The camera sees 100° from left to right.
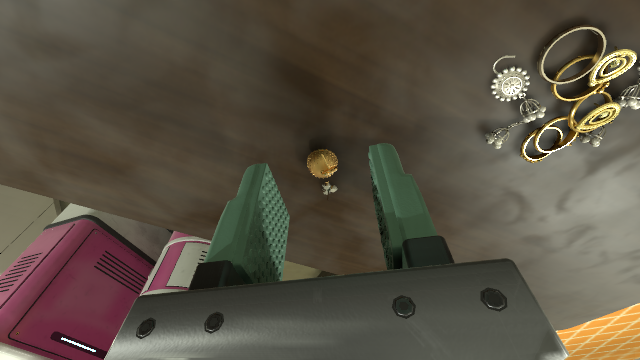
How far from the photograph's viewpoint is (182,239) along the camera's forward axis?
0.716 metres

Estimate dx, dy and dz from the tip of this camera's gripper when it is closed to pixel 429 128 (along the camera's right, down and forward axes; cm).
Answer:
(5.4, -2.9, 0.8)

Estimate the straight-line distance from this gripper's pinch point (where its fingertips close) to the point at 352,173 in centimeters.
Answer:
3.3

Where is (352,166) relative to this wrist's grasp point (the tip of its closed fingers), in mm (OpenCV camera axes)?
(16, -10, 25)

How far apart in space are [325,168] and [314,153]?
10mm

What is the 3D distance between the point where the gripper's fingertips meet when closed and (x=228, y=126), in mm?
58

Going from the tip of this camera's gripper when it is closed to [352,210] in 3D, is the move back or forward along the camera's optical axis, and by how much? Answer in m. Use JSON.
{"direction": "forward", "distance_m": 0.049}

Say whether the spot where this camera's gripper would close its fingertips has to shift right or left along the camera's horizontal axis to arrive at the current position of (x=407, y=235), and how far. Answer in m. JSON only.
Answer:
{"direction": "right", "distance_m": 0.023}

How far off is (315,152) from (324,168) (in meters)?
0.010

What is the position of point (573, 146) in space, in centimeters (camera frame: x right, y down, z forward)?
(13.6, -1.8, 14.6)

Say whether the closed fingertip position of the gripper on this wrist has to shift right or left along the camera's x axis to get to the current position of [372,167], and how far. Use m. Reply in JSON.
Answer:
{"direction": "right", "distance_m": 0.019}

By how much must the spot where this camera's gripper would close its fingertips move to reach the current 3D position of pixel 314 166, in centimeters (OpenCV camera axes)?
(-0.5, -1.0, 1.4)

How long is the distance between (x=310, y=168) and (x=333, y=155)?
14 millimetres

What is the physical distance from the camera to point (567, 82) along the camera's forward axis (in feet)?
0.386

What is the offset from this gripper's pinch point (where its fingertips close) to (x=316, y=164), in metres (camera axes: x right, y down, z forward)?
(-0.004, -0.011, 0.013)

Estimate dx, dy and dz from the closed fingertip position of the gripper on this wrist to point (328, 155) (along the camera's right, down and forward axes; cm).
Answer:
(0.2, -1.6, 1.4)

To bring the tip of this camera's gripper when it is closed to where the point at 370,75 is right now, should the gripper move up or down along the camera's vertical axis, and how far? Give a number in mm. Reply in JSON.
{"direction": "up", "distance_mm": 49}

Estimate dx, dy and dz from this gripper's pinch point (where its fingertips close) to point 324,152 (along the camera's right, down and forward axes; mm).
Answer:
(0, -17, 15)

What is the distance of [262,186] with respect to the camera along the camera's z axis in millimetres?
112

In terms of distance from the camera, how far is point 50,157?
0.504 feet
